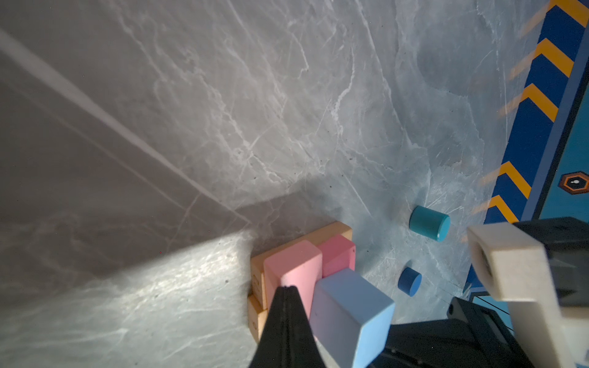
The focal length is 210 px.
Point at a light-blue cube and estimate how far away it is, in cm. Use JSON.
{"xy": [352, 309], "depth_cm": 9.9}
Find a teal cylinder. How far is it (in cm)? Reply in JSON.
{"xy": [428, 221], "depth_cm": 22.7}
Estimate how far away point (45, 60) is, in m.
0.06
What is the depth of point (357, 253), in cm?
19.2
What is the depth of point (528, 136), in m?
0.48
